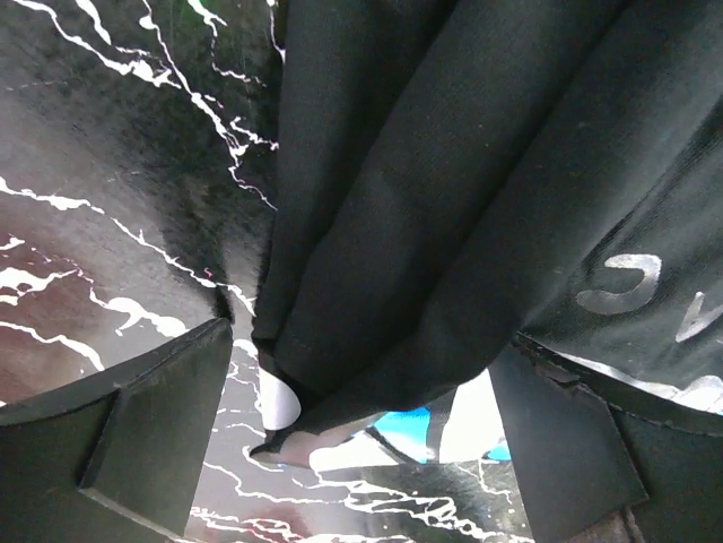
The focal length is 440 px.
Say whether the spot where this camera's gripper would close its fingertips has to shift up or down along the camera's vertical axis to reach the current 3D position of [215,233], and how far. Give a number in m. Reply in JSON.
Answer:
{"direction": "up", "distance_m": 0.032}

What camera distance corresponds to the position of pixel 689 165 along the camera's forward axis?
0.356 feet

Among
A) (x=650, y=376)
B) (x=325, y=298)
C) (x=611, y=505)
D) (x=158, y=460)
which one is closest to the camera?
(x=611, y=505)

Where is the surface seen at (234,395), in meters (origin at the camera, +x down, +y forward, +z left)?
(0.048, 0.175, 0.051)

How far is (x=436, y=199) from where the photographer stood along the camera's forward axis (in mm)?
105

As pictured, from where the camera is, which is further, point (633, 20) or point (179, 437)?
point (179, 437)

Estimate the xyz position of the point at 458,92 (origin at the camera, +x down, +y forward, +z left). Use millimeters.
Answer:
(-39, 93, -20)

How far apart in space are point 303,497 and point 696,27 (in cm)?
23.9

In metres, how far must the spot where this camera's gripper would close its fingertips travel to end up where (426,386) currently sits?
0.035

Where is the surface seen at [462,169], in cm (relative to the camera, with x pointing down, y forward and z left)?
(-2.4, 10.1, -2.3)

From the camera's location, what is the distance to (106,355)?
152 mm

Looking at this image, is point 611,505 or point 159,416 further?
point 159,416

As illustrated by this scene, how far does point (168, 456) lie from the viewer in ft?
0.336

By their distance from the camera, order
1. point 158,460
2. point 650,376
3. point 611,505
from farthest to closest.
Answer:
point 650,376 > point 158,460 > point 611,505

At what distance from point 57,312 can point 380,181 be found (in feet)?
0.366

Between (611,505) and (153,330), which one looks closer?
(611,505)

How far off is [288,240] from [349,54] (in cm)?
5.2

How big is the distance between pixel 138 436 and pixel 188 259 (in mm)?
60

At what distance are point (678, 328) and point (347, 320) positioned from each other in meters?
0.104

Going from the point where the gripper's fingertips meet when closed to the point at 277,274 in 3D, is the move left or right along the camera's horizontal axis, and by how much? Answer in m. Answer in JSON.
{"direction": "left", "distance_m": 0.025}

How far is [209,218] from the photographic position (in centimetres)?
12.8

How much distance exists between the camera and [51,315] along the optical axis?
13.9 centimetres

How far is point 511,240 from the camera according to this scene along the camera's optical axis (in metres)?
0.102

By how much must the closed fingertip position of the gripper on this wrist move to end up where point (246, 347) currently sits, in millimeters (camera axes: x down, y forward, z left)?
(7, 12, 41)

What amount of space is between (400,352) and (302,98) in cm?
7.1

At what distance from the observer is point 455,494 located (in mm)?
259

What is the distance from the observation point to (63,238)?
124 mm
